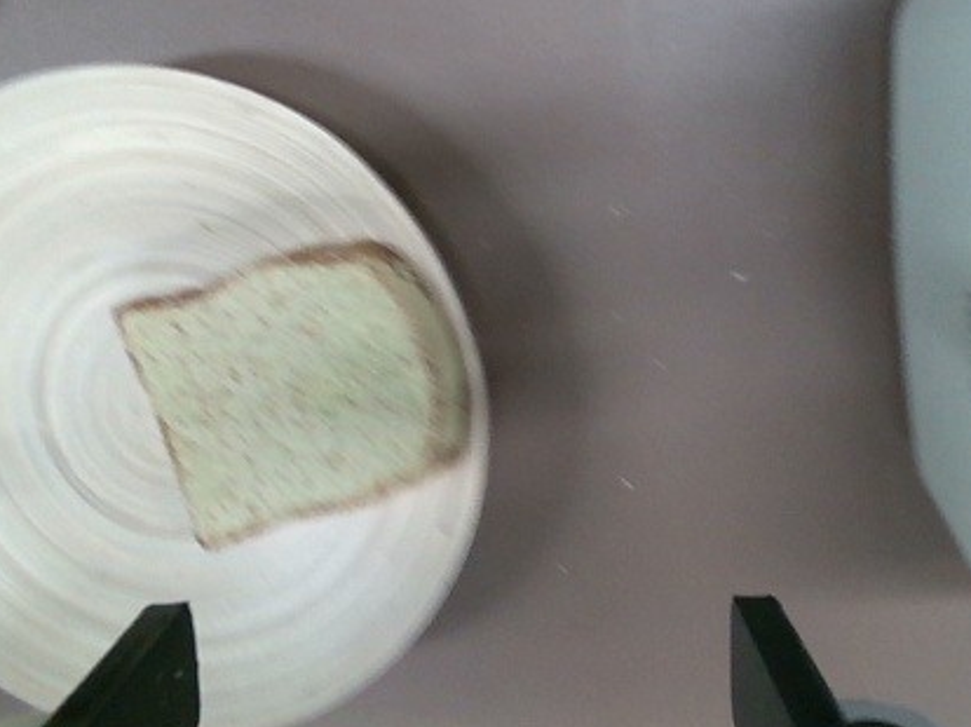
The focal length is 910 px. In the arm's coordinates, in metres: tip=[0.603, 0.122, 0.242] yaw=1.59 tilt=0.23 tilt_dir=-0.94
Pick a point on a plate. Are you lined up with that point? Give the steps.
Plate: at (3, 256)
Going straight down, the gripper lands at: (596, 288)
Error right in the image ≈ -0.283 m
Error up in the image ≈ 0.008 m
Image right, in the arm's axes = (cos(yaw), sin(yaw)) = (cos(1.59), sin(1.59)) = (-0.019, 1.000)
Image up, in the arm's axes = (-sin(yaw), cos(yaw)) = (-1.000, -0.019)
Move = error right · image right + error up · image up = -0.283 · (-0.019, 1.000) + 0.008 · (-1.000, -0.019) = (-0.003, -0.283) m
Target = tip + move = (0.603, 0.122) + (-0.003, -0.283) = (0.600, -0.161) m
Length of the move = √((-0.003)² + (-0.283)²) = 0.283 m
Lined up (within 0.02 m)? 0.283 ≥ 0.02, so no
